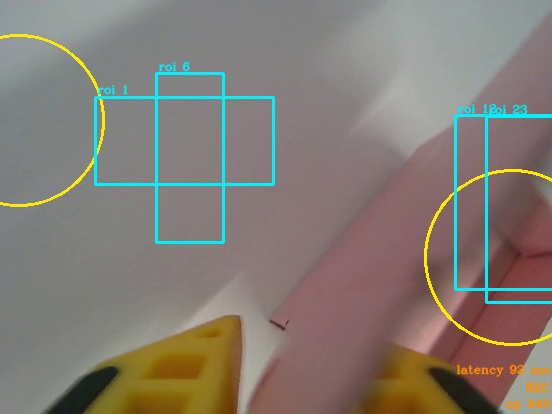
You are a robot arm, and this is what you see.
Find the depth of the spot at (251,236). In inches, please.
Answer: 8.0
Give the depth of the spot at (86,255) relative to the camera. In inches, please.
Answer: 6.9
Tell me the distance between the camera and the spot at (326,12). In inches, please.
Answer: 10.8
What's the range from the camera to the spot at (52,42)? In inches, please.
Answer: 7.9
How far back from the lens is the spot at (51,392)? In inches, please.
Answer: 6.1
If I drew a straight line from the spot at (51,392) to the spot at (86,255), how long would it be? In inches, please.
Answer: 2.5
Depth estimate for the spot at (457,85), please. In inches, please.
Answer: 11.6
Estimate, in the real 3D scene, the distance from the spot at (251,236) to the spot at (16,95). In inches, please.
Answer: 6.0
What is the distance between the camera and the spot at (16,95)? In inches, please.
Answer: 7.3
